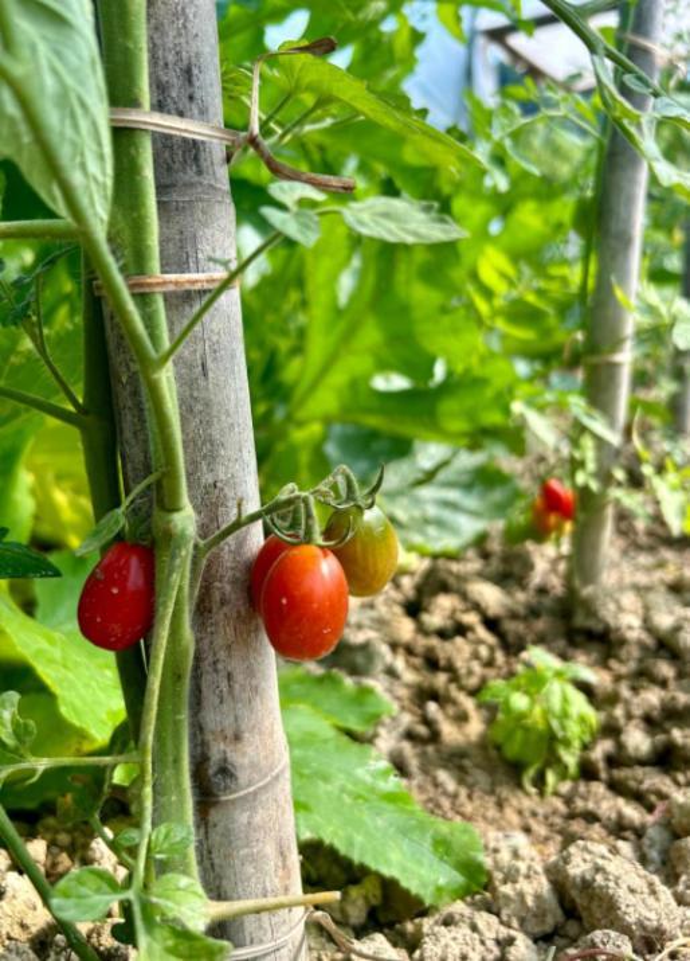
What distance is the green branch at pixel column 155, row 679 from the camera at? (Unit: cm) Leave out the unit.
50.3
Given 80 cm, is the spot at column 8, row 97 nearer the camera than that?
Yes
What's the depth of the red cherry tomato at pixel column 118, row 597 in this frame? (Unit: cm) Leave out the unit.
51.6
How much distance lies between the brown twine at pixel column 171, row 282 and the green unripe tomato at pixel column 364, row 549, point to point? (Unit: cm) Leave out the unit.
11.9
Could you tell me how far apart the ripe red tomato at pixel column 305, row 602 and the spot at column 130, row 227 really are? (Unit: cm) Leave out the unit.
13.4
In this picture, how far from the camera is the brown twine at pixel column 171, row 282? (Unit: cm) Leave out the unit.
51.7
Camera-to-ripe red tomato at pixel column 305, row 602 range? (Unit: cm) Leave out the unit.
52.9
